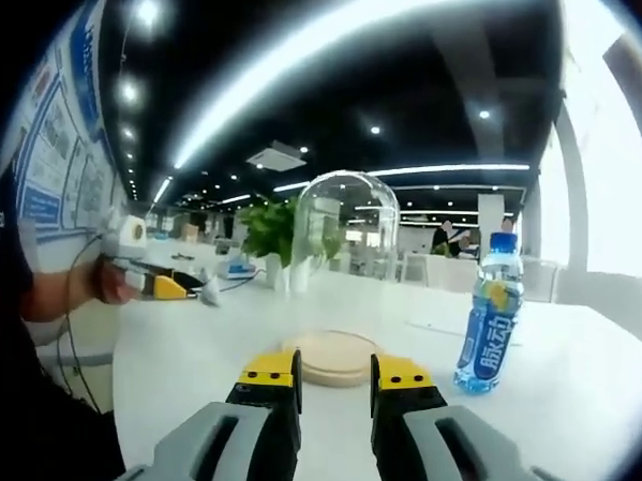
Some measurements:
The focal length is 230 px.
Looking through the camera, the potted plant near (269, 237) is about 0.67 meters away.
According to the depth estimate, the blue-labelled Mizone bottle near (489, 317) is 0.19 meters from the camera.
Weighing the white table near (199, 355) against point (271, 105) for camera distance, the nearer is the white table near (199, 355).
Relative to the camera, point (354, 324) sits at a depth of 0.48 meters.
